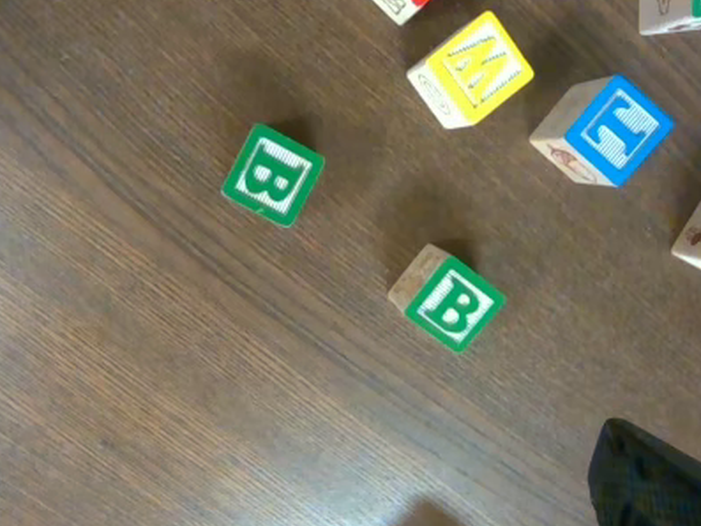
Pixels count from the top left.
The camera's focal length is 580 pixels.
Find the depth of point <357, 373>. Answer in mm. around 265 millimetres
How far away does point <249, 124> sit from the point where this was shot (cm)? around 23.9 centimetres
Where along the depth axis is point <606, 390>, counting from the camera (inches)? around 11.2 inches
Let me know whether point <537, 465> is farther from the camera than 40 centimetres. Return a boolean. false
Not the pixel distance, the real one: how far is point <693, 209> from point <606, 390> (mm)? around 90 millimetres
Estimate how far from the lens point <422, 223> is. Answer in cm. around 25.7 centimetres
